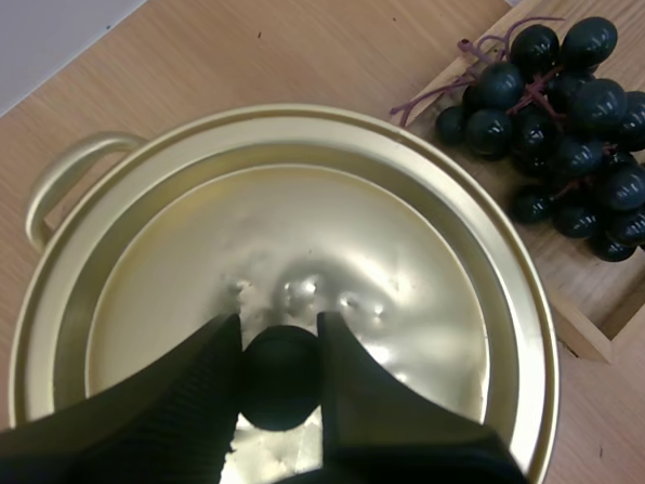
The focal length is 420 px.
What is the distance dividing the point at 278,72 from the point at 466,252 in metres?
0.152

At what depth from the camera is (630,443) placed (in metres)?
0.219

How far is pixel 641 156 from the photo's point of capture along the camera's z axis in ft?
0.749

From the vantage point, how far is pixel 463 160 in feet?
0.736

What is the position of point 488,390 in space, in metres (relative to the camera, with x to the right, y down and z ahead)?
(0.059, 0.053, 0.149)

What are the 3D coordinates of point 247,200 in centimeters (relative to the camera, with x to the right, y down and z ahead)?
(-2.6, -1.4, 14.8)

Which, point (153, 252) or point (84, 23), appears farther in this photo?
point (84, 23)

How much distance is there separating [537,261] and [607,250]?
0.107ft

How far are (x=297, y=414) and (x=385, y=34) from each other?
21.3 cm

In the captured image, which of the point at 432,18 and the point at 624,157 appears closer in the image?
the point at 624,157

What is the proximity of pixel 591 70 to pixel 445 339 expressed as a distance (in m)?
0.147

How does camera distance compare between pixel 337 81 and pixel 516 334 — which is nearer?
pixel 516 334

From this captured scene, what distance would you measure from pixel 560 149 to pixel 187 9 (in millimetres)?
210

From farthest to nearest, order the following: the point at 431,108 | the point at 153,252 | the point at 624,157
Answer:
1. the point at 431,108
2. the point at 624,157
3. the point at 153,252

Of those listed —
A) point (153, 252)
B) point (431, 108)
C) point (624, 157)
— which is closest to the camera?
point (153, 252)

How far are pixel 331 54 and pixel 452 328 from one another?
169 mm

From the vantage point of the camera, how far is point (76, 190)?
0.722 feet

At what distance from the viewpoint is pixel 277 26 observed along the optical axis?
238mm

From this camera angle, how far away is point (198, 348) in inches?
3.88

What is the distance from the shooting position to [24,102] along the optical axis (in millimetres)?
225

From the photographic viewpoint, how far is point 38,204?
129 millimetres

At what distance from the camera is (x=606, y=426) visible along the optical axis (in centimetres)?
22.0

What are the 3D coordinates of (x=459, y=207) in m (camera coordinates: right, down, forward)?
(0.048, -0.012, 0.145)
